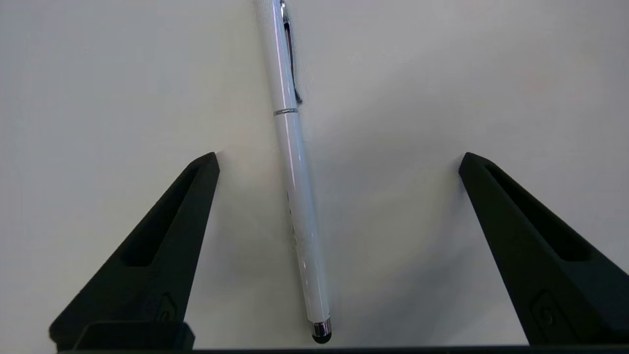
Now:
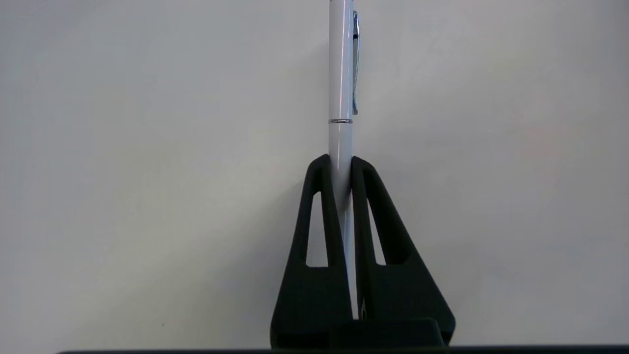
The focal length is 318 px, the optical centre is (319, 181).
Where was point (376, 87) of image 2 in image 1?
out of view
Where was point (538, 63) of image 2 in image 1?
out of view
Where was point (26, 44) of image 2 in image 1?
out of view
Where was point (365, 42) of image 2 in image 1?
out of view
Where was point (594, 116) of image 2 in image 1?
out of view
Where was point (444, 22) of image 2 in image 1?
out of view
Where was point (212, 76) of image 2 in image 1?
out of view
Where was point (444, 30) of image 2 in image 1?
out of view
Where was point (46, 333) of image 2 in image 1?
out of view
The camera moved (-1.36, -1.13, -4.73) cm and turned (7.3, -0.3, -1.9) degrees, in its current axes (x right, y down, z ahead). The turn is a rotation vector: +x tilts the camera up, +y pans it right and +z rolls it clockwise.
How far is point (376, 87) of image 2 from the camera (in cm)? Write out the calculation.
Same point in image 1: out of view, so can't triangulate
Depth ≈ 14.9 cm
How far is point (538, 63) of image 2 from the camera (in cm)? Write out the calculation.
Same point in image 1: out of view, so can't triangulate
Depth ≈ 14.9 cm
